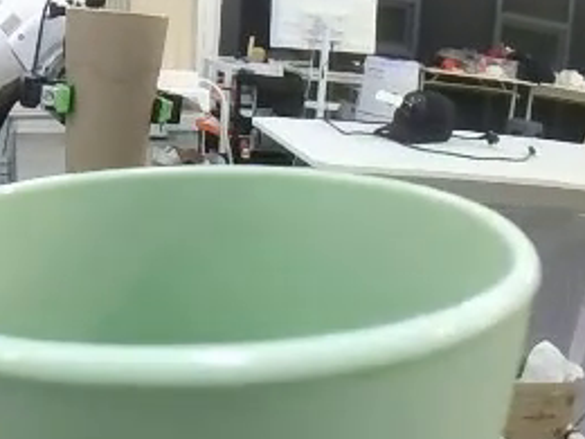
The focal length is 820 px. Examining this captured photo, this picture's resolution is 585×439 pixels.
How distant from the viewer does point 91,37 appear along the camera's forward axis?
61.2 centimetres

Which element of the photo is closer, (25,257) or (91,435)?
(91,435)

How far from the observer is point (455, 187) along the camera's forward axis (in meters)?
1.853

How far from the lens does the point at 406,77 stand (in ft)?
17.334

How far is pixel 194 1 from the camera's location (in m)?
2.349

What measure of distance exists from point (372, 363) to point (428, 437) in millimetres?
11

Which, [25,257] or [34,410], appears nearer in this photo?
[34,410]

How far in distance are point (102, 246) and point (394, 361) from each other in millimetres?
67

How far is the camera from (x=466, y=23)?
22.096ft

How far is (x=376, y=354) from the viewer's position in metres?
0.060

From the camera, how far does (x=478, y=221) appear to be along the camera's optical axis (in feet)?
0.313

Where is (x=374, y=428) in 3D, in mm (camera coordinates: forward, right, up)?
(61, 7, -16)

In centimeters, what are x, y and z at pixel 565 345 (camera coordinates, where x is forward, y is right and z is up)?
(270.8, 97.4, -41.2)

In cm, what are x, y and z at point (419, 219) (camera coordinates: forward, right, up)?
(10.5, 1.7, 0.0)

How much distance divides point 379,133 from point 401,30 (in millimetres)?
4685

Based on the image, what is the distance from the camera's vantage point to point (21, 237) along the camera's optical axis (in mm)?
108

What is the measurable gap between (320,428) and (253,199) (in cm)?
6.4

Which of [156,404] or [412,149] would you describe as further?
[412,149]

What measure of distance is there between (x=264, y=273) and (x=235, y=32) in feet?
20.911

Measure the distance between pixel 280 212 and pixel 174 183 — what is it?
16 millimetres

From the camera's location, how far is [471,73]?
669.9 centimetres

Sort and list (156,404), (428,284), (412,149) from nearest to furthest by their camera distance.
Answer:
(156,404)
(428,284)
(412,149)

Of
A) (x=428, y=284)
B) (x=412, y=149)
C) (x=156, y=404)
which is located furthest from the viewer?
(x=412, y=149)
